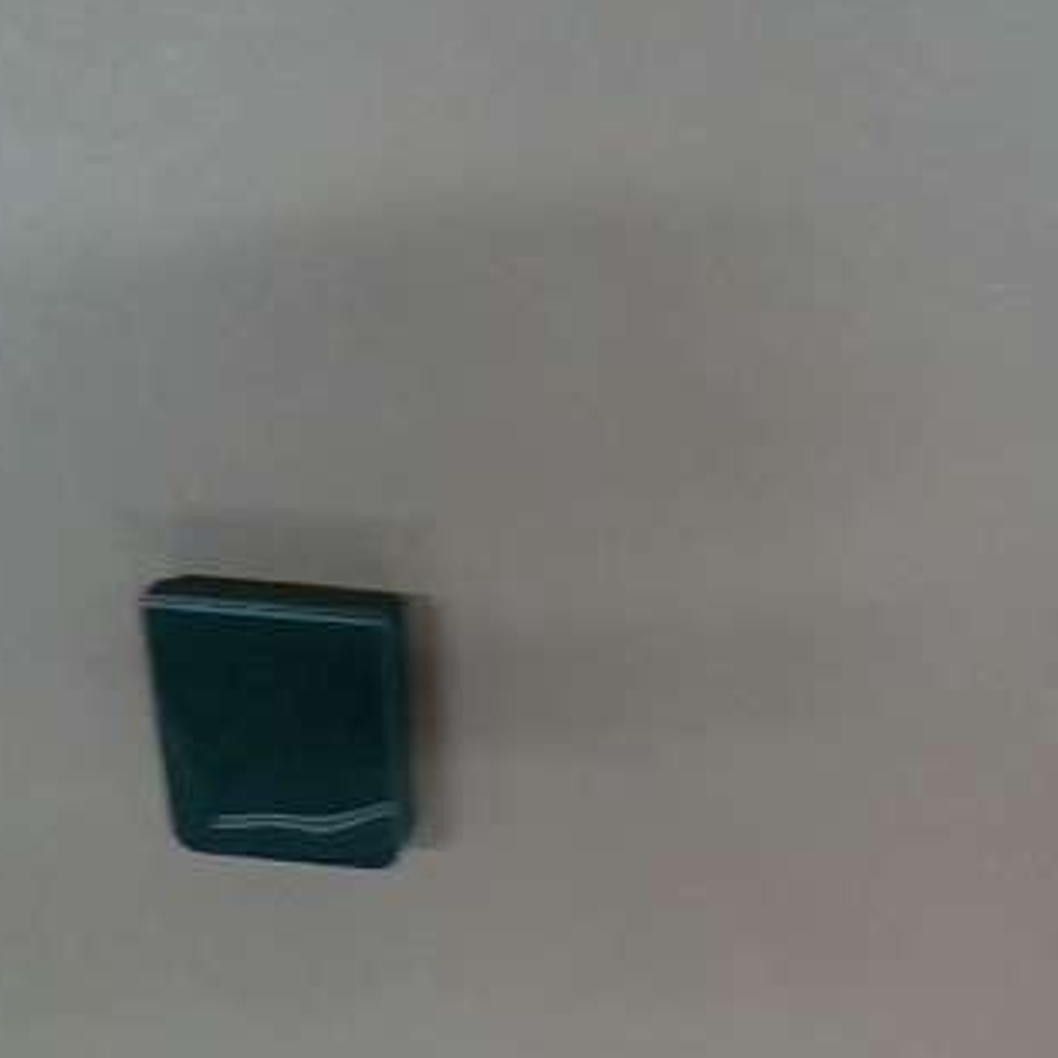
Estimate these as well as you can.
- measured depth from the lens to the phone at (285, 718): 36 centimeters
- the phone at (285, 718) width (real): 7 centimeters
